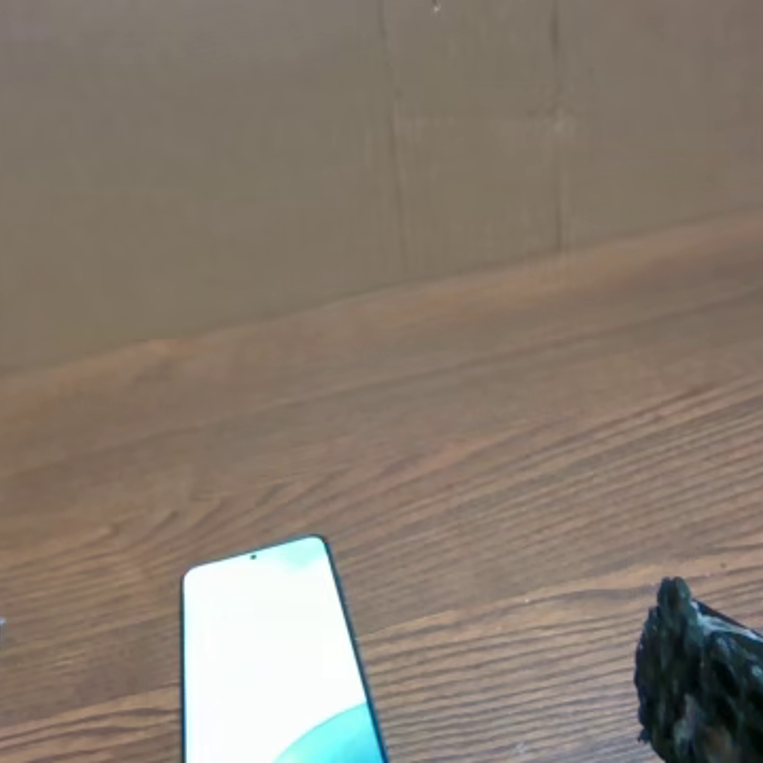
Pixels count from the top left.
<question>Is the phone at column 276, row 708 right of the gripper or left of it?</question>
<answer>left</answer>
<question>If the hand keeps moving straight where it points, how far until the fingertips are level with the phone? (Unit: centimeters) Digits only.</question>
<answer>11.3</answer>
